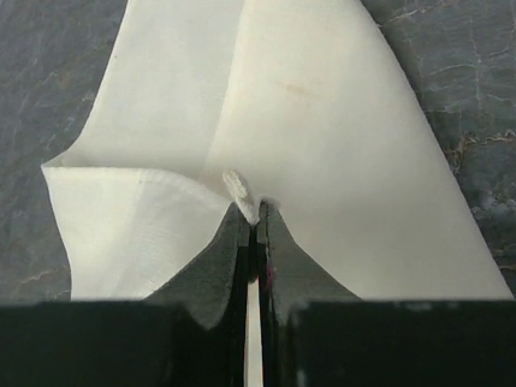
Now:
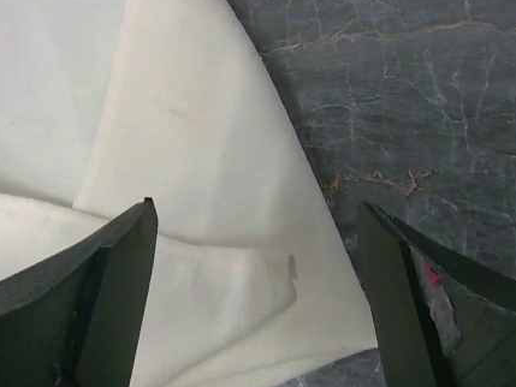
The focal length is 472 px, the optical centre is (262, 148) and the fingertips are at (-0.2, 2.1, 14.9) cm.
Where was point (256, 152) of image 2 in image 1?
[372, 119]
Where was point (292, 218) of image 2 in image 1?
[410, 184]
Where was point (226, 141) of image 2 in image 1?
[341, 110]
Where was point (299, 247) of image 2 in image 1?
[418, 215]
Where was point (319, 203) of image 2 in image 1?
[441, 168]
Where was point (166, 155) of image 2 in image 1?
[282, 128]
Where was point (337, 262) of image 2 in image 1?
[464, 233]
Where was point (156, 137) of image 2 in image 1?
[273, 112]
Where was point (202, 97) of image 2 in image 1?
[317, 71]
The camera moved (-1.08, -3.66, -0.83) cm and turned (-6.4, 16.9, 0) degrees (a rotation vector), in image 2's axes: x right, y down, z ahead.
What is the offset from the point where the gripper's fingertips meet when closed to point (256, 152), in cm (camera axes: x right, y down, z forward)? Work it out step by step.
Match in image 1: (372, 119)
Lens distortion: small
Corrected for the turn = (372, 119) rotated by (6.4, -16.9, 0) degrees = (231, 66)
Disparity in y = 66 - 152 = -86 px
Pixels from centre = 66 - 148 = -82 px
Depth = (focal length * move down - pixels from centre * move ahead) / disparity = (472 * (-3.66) - (-82) * (-0.83)) / (-86) = (-1727.52 - 68.06) / (-86) = -1795.58 / (-86) = 20.9 cm
Right of the camera = (x - centre x) * depth / focal length = (256 - 262) * 20.9 / 472 = -0.3 cm
Down from the camera = (y - centre y) * depth / focal length = (152 - 148) * 20.9 / 472 = 0.2 cm
From the fingertips = (right, down, depth) - fingertips = (-0.3, 0.2, 20.9) - (-0.2, 2.1, 14.9) = (-0.1, -1.9, 6.0) cm
Between the fingers? no
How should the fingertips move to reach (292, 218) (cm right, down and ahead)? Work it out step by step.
Match in image 1: (410, 184)
Lens distortion: small
Corrected for the turn = (410, 184) rotated by (6.4, -16.9, 0) degrees = (266, 130)
Disparity in y = 130 - 218 = -88 px
Pixels from centre = 130 - 148 = -18 px
Depth = (focal length * move down - pixels from centre * move ahead) / disparity = (472 * (-3.66) - (-18) * (-0.83)) / (-88) = (-1727.52 - 14.94) / (-88) = -1742.46 / (-88) = 19.8 cm
Right of the camera = (x - centre x) * depth / focal length = (292 - 262) * 19.8 / 472 = 1.3 cm
Down from the camera = (y - centre y) * depth / focal length = (218 - 148) * 19.8 / 472 = 2.9 cm
From the fingertips = (right, down, depth) - fingertips = (1.3, 2.9, 19.8) - (-0.2, 2.1, 14.9) = (1.5, 0.8, 4.9) cm
Between the fingers? no
